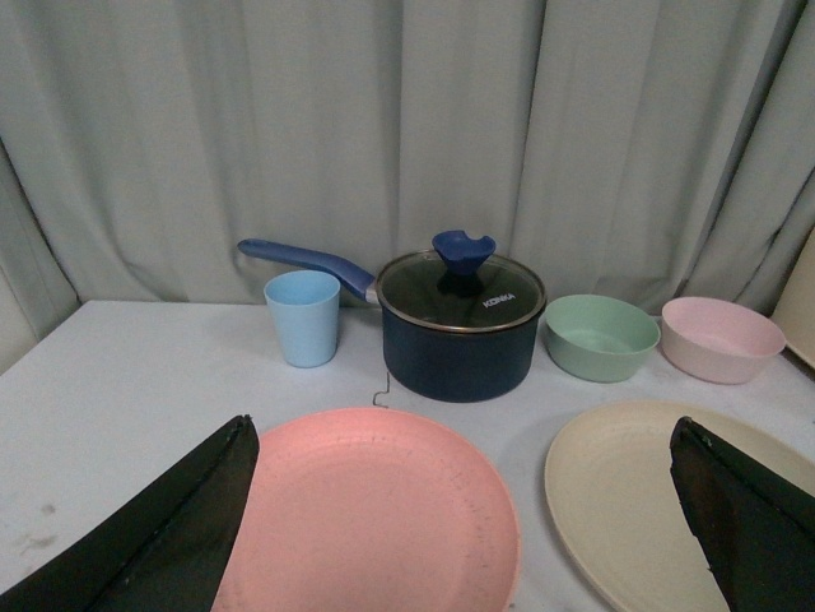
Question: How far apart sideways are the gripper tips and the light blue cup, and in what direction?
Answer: left 10.2 cm

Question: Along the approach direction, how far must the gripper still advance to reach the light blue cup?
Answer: around 35.8 cm

